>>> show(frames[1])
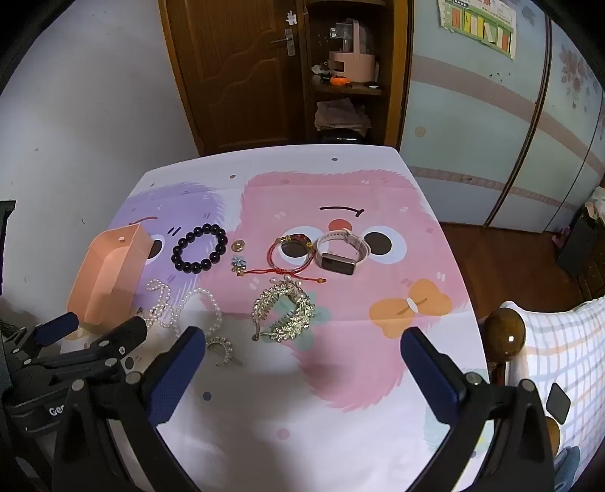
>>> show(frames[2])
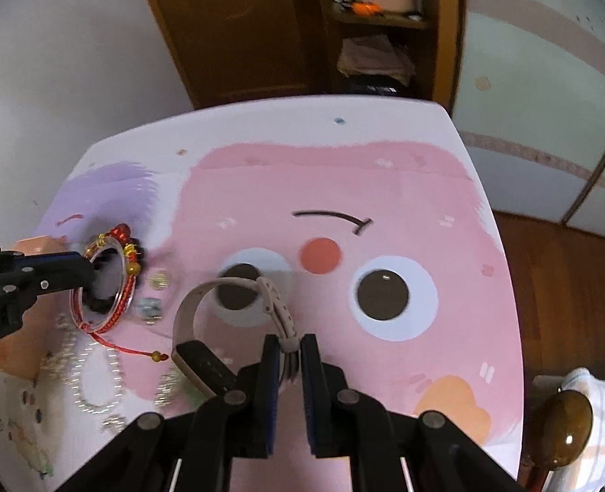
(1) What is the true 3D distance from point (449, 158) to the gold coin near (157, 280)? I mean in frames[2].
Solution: Roughly 32.9 cm
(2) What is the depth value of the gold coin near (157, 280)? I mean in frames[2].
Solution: Roughly 23.0 cm
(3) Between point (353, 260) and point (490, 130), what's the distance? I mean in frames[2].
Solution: Roughly 85.5 cm
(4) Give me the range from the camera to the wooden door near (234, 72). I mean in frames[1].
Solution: Roughly 105.5 cm
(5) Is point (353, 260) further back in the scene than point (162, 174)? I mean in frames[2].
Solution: No
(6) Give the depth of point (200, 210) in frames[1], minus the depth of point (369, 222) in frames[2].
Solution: 13.9 cm
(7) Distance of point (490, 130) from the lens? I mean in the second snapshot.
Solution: Roughly 70.7 cm
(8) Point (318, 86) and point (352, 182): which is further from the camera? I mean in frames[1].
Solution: Point (318, 86)
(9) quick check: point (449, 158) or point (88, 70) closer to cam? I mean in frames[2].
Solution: Point (449, 158)
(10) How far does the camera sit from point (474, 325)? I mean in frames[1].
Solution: Roughly 22.5 cm
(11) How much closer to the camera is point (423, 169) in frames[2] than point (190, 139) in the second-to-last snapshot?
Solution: 111.8 cm
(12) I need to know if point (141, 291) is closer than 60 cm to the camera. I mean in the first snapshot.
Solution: Yes
